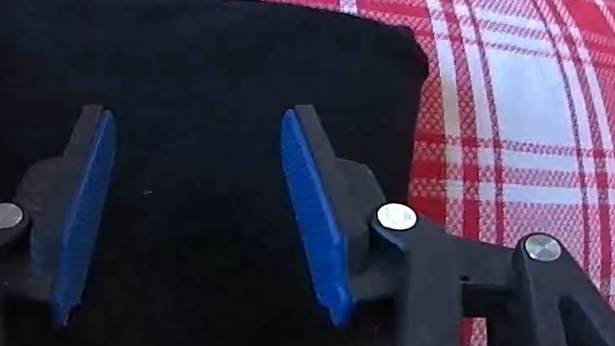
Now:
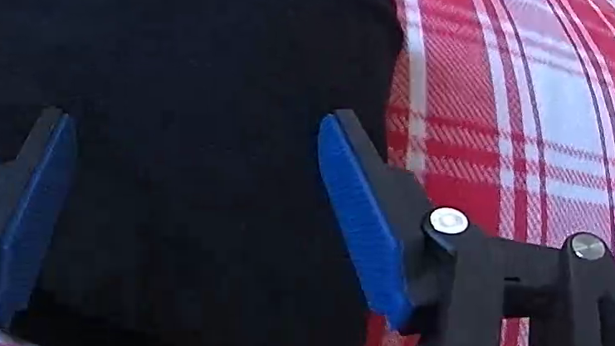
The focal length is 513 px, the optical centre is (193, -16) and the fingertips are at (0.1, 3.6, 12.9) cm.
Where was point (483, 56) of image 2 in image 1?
[430, 50]
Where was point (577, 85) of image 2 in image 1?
[545, 68]
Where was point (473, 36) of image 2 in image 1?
[421, 25]
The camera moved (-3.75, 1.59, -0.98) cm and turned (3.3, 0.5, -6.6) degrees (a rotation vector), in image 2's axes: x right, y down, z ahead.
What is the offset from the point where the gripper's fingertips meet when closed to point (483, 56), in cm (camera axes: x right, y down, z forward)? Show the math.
Same point in image 1: (430, 50)
Lens distortion: too large to triangulate
Depth: about 19.6 cm
Right of the camera: about 12.6 cm
Down from the camera: about 3.2 cm
From the fingertips = (right, down, depth) - fingertips = (12.6, 3.2, 19.6) - (0.1, 3.6, 12.9) = (12.5, -0.4, 6.7) cm
Between the fingers? no
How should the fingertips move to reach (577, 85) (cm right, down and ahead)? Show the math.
Same point in image 1: (545, 68)
Lens distortion: noticeable, but triangulation still works here
Without the rotation = (545, 68) rotated by (-3.3, -0.5, 6.6) degrees = (529, 138)
Parallax in y = 138 - 85 = 53 px
Pixels from centre = 138 - (-16) = 154 px
Depth = (focal length * move down - pixels from centre * move ahead) / parallax = (513 * 1.59 - 154 * (-0.98)) / 53 = (815.67 - (-150.92)) / 53 = 966.59 / 53 = 18.2 cm
Right of the camera: about 17.5 cm
Down from the camera: about 4.6 cm
From the fingertips = (right, down, depth) - fingertips = (17.5, 4.6, 18.2) - (0.1, 3.6, 12.9) = (17.4, 1.0, 5.3) cm
Between the fingers? no
